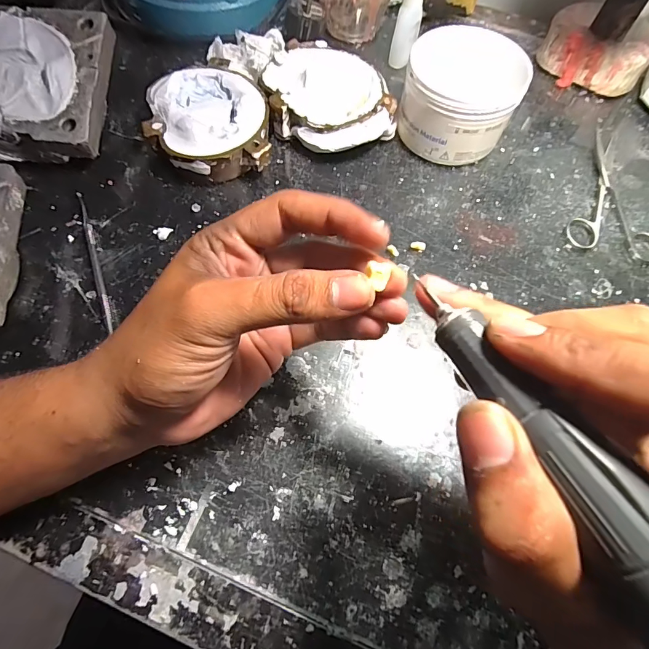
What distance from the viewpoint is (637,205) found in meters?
0.322

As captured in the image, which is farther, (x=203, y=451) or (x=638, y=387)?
(x=203, y=451)

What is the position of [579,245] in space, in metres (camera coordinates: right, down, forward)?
(0.200, -0.062, 0.302)

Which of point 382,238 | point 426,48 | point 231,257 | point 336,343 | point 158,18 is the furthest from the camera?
point 158,18

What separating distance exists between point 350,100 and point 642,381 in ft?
1.032

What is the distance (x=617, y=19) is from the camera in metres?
0.344

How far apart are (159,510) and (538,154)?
0.397m

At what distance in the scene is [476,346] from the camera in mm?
110

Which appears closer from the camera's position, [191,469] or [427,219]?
[191,469]

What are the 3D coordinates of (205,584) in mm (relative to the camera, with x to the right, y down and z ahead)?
(-62, 135, 201)

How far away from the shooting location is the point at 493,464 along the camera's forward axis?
3.80 inches

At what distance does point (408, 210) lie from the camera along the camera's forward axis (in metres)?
0.309

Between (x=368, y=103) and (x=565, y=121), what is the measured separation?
0.193 meters

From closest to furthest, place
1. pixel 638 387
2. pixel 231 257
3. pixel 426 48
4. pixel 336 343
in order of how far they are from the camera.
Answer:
pixel 638 387, pixel 231 257, pixel 336 343, pixel 426 48

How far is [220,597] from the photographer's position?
199mm

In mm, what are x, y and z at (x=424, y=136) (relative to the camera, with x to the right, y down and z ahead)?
(81, -152, 312)

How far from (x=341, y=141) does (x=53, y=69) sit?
0.715ft

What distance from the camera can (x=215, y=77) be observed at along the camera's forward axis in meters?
0.316

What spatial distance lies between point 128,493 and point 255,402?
0.084 metres

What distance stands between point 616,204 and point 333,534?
33.4 cm

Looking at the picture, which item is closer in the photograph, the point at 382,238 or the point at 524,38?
the point at 382,238

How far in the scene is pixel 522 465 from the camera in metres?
0.094

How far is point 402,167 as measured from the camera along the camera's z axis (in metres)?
0.327
